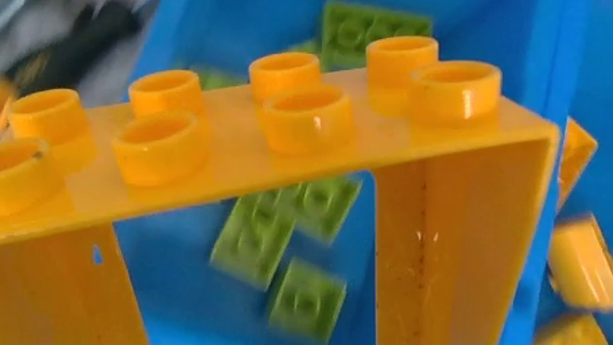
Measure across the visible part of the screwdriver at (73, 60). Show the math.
Actual size: about 2.1 cm
Edges: (59, 39), (83, 75)
Apparent size = sqrt((83 - 59)^2 + (75 - 39)^2) = 43 px
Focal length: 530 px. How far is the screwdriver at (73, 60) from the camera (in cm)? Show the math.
Distance = focal length * actual size / apparent size = 530 * 2.1 / 43 = 25.9 cm
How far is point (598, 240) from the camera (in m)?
0.286
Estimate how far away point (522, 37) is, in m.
0.216
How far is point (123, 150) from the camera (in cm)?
5.3
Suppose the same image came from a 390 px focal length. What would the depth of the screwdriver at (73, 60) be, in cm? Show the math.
Distance = focal length * actual size / apparent size = 390 * 2.1 / 43 = 19.0 cm
